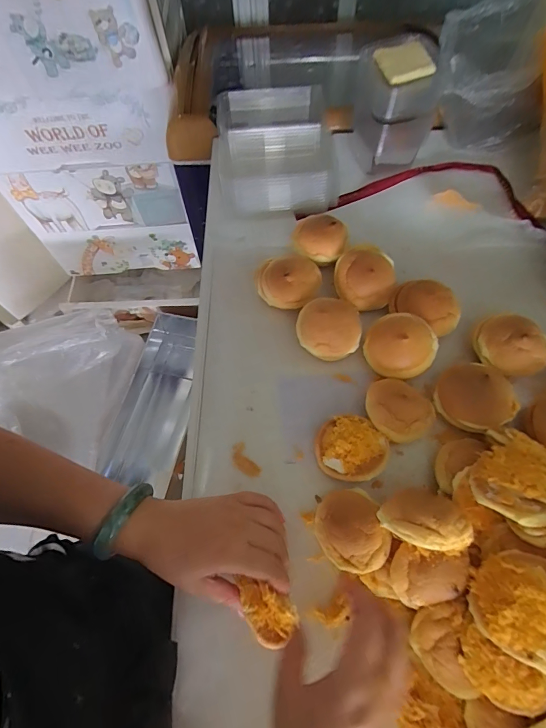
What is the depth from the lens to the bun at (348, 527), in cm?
38.5
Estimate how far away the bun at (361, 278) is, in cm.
51.4
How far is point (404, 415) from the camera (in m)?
0.423
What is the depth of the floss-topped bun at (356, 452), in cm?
42.7
